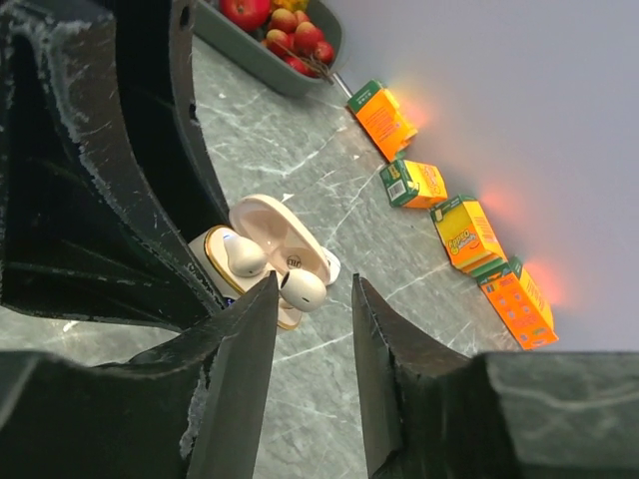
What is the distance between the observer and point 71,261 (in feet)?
0.408

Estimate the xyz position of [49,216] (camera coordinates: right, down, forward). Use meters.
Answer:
(-0.084, -0.006, 0.118)

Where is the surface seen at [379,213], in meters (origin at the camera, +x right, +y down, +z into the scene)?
(0.092, -0.042, 0.679)

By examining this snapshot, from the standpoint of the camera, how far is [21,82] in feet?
0.265

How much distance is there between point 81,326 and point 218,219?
27.8 cm

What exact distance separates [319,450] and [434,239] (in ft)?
1.459

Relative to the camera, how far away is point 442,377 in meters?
0.042

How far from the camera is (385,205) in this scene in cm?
69.9

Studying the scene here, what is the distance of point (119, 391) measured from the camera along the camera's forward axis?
4.5cm

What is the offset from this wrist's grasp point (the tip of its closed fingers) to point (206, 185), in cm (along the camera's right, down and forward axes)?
(-4.1, -3.8, 0.1)

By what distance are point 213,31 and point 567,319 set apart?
80.3cm

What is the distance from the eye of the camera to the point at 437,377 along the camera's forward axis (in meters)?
0.043

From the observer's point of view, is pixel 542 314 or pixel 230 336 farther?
pixel 542 314

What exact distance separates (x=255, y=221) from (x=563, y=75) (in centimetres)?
64.0

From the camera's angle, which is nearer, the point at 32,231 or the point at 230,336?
the point at 230,336

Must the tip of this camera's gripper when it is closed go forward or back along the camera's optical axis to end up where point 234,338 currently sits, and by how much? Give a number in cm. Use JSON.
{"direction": "back", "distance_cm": 6.2}

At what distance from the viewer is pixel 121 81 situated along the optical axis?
12.7 centimetres

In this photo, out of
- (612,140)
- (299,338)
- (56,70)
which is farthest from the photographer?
(612,140)

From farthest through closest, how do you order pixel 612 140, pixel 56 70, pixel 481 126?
pixel 481 126
pixel 612 140
pixel 56 70

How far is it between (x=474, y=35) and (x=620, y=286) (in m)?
0.497

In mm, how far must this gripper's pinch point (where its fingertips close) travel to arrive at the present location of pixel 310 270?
22

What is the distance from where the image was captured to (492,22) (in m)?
0.624

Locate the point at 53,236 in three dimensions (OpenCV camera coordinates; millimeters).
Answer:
(-86, 0, 123)

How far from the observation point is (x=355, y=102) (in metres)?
0.735

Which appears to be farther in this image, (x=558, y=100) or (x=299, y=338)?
(x=558, y=100)

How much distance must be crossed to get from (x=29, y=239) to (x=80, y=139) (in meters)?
0.049

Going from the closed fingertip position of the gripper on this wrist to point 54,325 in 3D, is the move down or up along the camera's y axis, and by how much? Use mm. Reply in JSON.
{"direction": "down", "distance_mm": 59}
